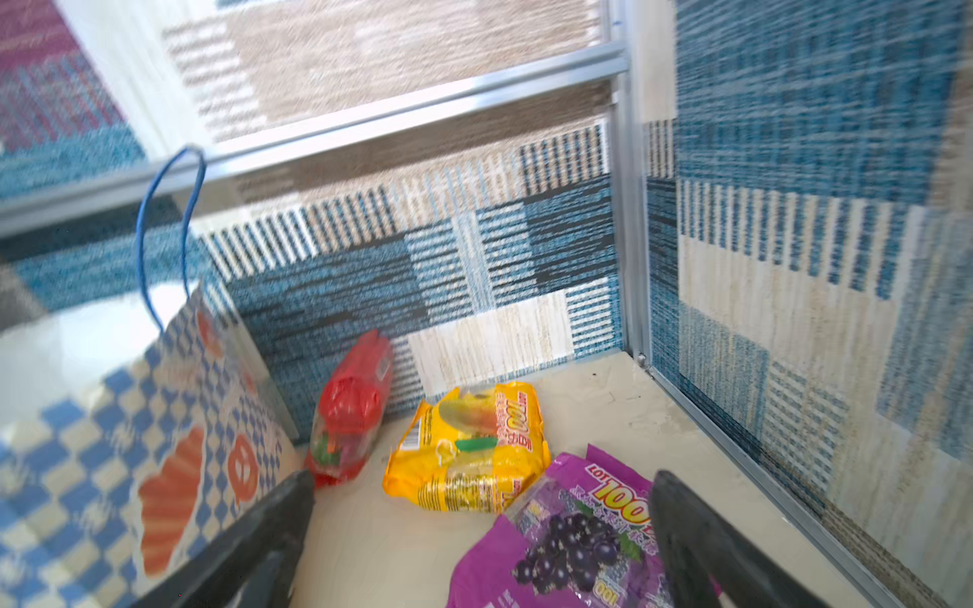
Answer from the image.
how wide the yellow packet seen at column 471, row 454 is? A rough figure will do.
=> 0.18 m.
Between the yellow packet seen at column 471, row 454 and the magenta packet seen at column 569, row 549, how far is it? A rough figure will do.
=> 0.14 m.
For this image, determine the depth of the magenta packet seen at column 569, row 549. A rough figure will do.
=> 0.25 m.
